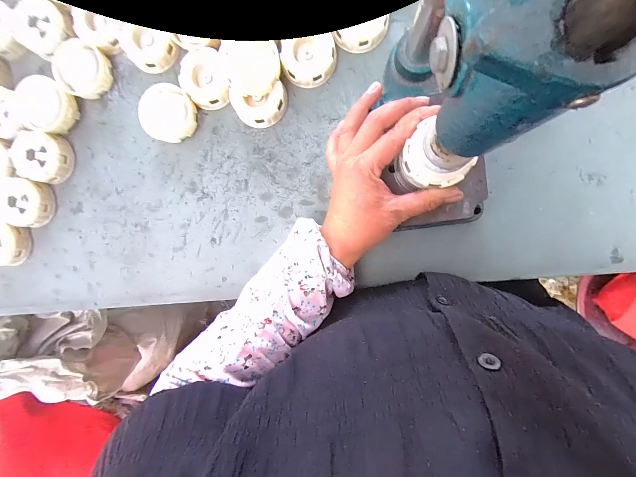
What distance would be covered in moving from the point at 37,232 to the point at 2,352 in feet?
0.76

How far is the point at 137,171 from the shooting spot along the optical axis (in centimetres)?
35.2

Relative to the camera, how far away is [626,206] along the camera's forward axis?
0.29m

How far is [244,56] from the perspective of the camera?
1.014ft

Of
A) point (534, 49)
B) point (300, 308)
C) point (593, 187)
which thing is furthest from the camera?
point (593, 187)

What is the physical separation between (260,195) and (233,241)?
0.219 ft

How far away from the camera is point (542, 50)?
88 mm

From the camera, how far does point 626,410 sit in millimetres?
153

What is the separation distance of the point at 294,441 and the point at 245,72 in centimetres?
34.8

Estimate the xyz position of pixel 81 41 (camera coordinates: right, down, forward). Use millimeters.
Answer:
(-290, -241, 335)

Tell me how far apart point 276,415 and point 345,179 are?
192 millimetres

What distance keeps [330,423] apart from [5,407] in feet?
2.17

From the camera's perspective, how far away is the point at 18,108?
34.4cm

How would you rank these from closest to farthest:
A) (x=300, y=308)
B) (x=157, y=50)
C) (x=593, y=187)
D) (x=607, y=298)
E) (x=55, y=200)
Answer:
(x=300, y=308) < (x=593, y=187) < (x=157, y=50) < (x=55, y=200) < (x=607, y=298)

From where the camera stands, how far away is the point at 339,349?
0.20m

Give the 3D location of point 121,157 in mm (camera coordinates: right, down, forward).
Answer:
(-253, -105, 354)

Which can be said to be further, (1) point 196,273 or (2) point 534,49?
(1) point 196,273

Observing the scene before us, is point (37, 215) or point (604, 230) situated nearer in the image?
point (604, 230)

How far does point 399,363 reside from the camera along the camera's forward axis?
0.587ft

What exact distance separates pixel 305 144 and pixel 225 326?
0.724ft

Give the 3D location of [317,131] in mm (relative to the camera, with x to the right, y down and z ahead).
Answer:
(0, -127, 326)

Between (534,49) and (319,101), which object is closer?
(534,49)

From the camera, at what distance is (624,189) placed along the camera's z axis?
0.968 feet
